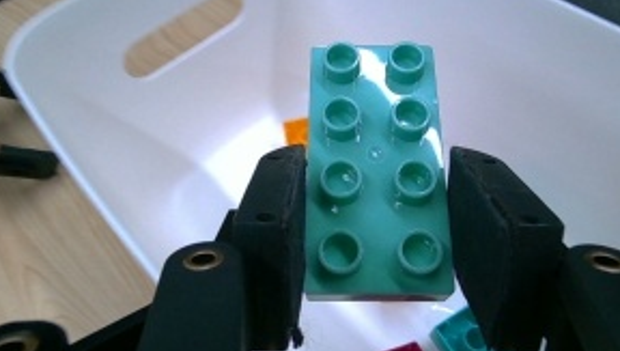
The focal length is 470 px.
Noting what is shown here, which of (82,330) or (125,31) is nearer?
(125,31)

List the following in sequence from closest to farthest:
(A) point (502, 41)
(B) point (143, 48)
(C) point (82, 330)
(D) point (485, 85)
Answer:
(A) point (502, 41)
(D) point (485, 85)
(C) point (82, 330)
(B) point (143, 48)

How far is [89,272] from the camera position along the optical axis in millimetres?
315

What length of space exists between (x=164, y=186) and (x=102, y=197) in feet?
0.488

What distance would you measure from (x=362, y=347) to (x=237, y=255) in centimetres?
20.8

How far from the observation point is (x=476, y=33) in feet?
0.743

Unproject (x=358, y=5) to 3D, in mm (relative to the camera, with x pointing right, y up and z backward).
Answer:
(30, 103, -280)

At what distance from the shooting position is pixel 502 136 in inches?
10.02

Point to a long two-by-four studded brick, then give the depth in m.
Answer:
(379, 171), 0.118 m

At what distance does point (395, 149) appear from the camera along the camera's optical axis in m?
0.122

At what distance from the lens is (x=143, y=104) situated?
0.938 ft

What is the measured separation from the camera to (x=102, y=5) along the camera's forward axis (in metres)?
0.240

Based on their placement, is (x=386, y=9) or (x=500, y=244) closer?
(x=500, y=244)

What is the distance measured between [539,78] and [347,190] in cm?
14.8

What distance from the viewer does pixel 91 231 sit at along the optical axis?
33.3 cm

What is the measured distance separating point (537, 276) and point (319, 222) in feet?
0.161

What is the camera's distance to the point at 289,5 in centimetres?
30.7

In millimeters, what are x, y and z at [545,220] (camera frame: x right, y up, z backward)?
(38, -7, -73)
